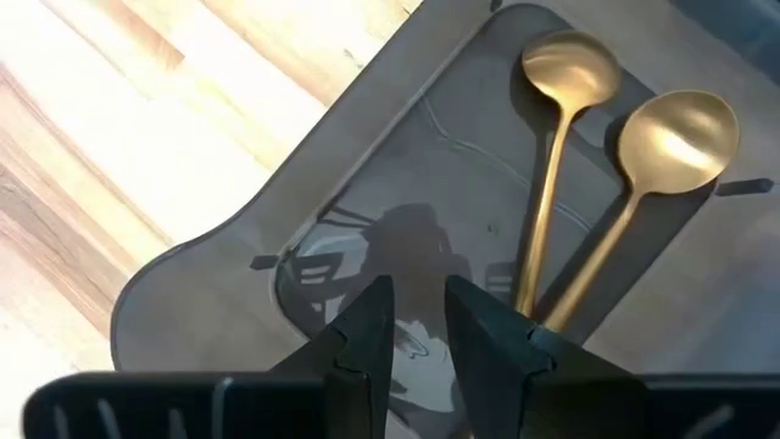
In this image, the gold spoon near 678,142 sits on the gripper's right.
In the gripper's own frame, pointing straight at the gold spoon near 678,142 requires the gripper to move up.
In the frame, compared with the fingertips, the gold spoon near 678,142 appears higher.
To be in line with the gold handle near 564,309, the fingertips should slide 2.4 inches to the right.
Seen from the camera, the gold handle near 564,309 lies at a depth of 6.2 inches.
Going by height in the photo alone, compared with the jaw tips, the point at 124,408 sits lower.
